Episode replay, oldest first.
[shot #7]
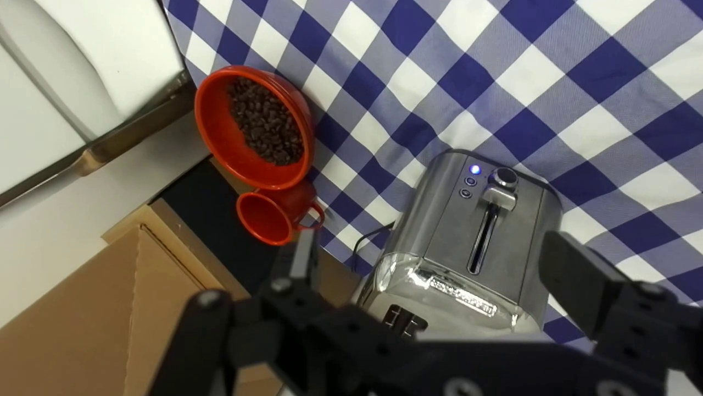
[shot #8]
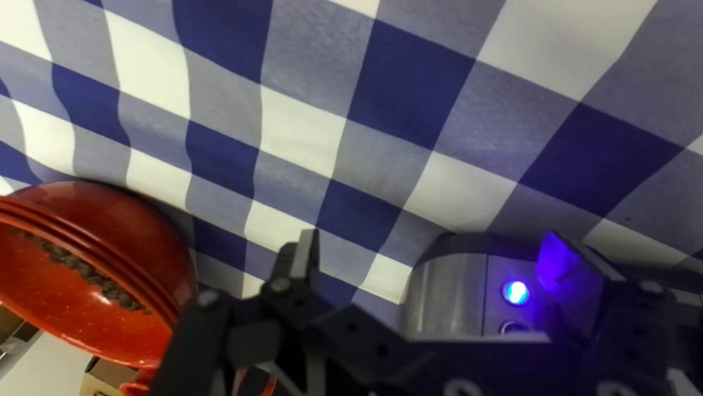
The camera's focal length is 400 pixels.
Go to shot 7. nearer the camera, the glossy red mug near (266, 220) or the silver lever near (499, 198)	silver lever
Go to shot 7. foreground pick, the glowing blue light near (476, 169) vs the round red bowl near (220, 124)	glowing blue light
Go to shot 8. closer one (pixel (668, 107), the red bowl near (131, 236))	pixel (668, 107)
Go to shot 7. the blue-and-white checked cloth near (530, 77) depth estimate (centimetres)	37.6
